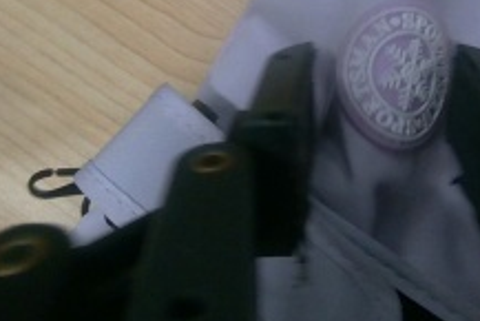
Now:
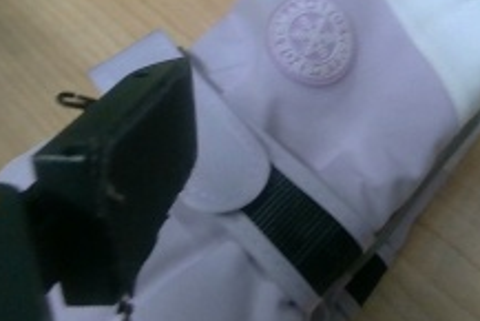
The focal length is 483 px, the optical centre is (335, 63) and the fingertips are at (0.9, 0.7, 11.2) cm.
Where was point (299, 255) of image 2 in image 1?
out of view
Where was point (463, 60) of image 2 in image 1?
out of view
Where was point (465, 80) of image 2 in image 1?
out of view
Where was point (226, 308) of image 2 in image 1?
out of view
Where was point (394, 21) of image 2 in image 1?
out of view
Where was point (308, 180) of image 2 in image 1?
[450, 306]
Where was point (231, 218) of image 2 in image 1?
out of view
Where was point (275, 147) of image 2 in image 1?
[396, 263]
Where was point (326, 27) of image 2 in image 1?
[422, 53]
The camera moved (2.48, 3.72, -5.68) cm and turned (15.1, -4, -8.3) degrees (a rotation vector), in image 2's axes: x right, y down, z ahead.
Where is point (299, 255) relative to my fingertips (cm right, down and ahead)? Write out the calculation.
Same point in image 1: out of view, so can't triangulate
Depth by eye ≈ 11.9 cm
Right of the camera = (x − centre x) × depth ÷ focal length = (299 − 335) × 11.9 ÷ 483 = -0.9 cm
Down from the camera = (y − centre y) × depth ÷ focal length = (255 − 63) × 11.9 ÷ 483 = 4.7 cm
From the fingertips = (right, down, depth) − fingertips = (-0.9, 4.7, 11.9) − (0.9, 0.7, 11.2) = (-1.8, 4.0, 0.7) cm
Between the fingers? no
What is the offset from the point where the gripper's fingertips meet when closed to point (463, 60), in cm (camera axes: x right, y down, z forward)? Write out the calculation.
Same point in image 1: out of view, so can't triangulate
Depth by eye ≈ 15.0 cm
Right of the camera = (x − centre x) × depth ÷ focal length = (463 − 335) × 15.0 ÷ 483 = 4.0 cm
Down from the camera = (y − centre y) × depth ÷ focal length = (60 − 63) × 15.0 ÷ 483 = -0.1 cm
From the fingertips = (right, down, depth) − fingertips = (4.0, -0.1, 15.0) − (0.9, 0.7, 11.2) = (3.1, -0.8, 3.8) cm
Between the fingers? no
